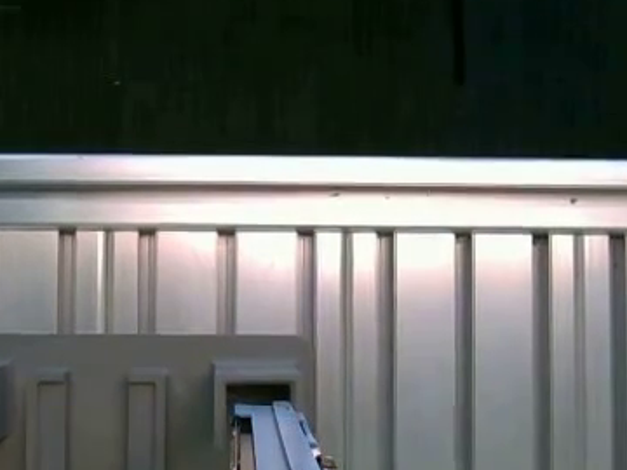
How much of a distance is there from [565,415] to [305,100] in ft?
2.887

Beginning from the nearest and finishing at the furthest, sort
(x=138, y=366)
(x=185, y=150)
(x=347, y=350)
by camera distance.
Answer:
1. (x=138, y=366)
2. (x=347, y=350)
3. (x=185, y=150)

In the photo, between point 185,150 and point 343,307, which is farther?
point 185,150

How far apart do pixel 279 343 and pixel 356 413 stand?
5.3 cm

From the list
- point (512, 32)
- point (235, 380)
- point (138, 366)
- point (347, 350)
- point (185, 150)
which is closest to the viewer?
point (235, 380)

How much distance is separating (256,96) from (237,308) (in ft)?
2.819

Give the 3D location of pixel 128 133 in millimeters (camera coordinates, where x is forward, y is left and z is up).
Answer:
(1121, 305, 167)

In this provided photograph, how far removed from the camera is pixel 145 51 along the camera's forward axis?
114.0 cm

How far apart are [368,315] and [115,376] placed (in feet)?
0.419

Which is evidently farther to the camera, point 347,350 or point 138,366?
point 347,350

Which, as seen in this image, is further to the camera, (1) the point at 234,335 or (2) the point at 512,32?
(2) the point at 512,32

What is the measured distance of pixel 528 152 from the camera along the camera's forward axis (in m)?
1.214

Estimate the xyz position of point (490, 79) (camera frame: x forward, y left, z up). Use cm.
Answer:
(121.8, -29.5, 26.2)

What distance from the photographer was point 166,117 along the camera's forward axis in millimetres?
1132

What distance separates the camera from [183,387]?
0.325 meters

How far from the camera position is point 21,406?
31.3 centimetres

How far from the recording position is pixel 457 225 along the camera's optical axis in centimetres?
35.9

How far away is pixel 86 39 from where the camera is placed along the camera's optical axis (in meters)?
1.130

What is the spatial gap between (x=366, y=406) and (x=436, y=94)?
0.930m

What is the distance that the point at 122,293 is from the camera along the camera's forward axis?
33.4 cm

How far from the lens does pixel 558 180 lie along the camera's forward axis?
1.197ft

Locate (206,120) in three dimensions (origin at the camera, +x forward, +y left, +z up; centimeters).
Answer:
(114.0, 17.8, 18.7)

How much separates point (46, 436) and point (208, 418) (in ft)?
0.252
